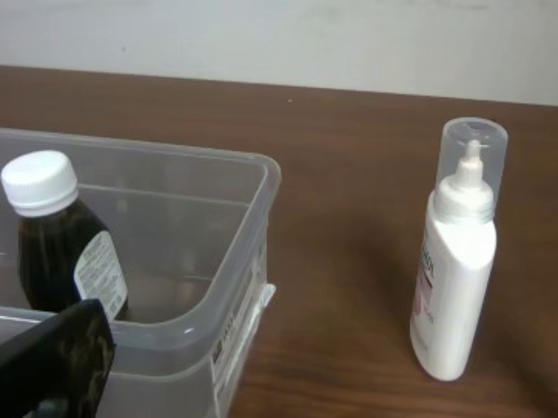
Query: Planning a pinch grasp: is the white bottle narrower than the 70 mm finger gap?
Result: Yes.
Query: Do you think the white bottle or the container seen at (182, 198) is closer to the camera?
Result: The white bottle.
